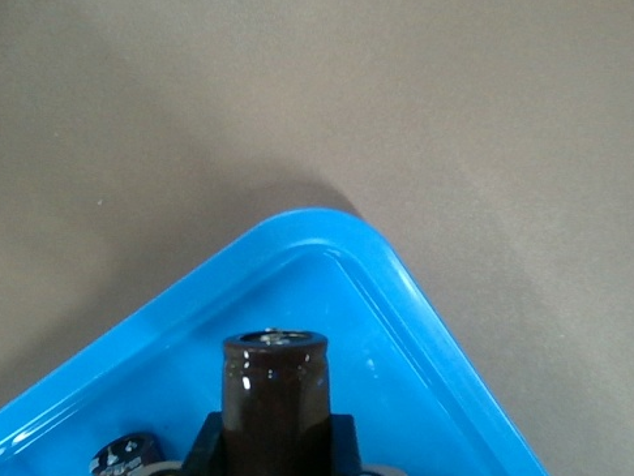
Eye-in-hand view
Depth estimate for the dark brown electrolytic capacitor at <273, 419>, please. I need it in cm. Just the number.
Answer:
12.9
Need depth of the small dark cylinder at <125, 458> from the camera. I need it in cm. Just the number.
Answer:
22.3
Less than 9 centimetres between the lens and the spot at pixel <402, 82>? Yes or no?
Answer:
No.
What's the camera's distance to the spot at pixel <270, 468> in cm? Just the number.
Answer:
12.9
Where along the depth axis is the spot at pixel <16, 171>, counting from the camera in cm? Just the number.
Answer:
21.7
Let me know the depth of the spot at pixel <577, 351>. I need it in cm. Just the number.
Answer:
23.0
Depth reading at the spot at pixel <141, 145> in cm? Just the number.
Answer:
21.4
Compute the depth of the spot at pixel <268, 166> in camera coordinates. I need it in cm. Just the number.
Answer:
21.4
